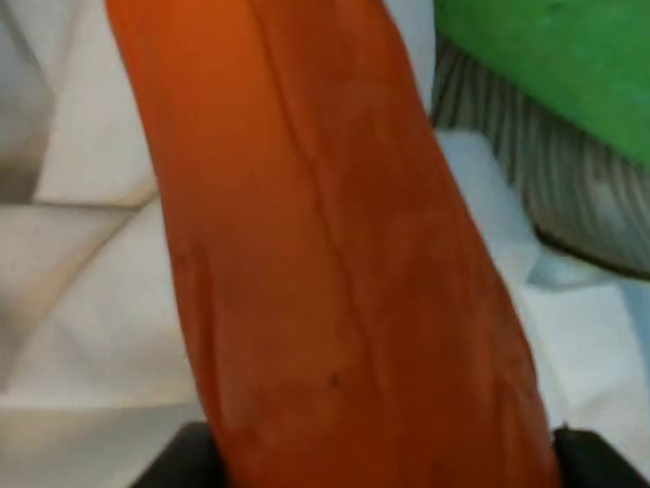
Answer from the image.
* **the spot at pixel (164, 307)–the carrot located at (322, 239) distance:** 5.7 inches
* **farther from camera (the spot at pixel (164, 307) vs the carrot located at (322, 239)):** the spot at pixel (164, 307)
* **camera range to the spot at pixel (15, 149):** 10.2 inches
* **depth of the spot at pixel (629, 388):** 10.8 inches
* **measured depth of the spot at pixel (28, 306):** 9.7 inches
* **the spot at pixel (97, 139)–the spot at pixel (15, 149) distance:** 1.1 inches
